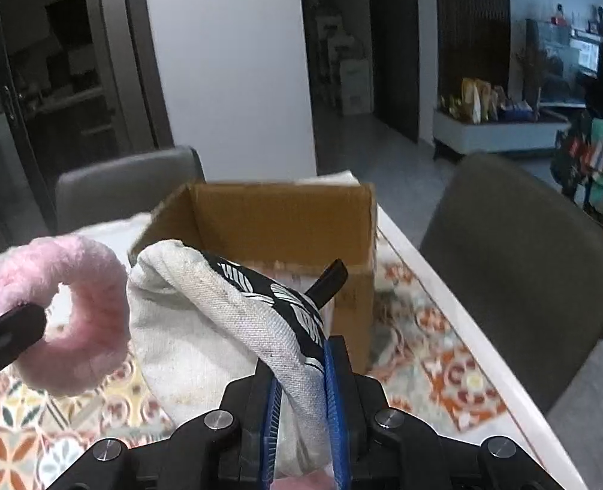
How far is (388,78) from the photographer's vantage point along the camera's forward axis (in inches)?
119.36

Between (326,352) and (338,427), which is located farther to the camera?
(326,352)

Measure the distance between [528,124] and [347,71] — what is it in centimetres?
182.5

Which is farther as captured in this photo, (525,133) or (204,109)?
(525,133)

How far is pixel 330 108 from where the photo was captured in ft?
12.402

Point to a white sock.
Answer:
[198, 317]

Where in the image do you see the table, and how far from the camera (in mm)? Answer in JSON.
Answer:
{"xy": [444, 378], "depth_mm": 349}

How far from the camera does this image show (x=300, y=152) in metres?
1.562

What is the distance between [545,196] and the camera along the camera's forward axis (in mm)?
399

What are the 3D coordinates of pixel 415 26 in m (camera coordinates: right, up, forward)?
(0.852, 1.644, 2.340)

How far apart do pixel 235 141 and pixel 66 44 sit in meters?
2.691

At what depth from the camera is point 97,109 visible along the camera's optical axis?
2.846 m

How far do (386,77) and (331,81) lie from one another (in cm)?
68.0

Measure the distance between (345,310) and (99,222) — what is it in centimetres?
63.4

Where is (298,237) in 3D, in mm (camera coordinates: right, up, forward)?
(-4, 9, 441)

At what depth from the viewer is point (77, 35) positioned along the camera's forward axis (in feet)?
8.446

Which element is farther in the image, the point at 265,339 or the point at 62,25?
the point at 62,25

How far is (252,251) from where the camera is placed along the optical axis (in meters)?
0.469

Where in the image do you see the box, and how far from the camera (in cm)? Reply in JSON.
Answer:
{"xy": [271, 221], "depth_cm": 43.4}

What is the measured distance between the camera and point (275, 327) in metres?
0.106
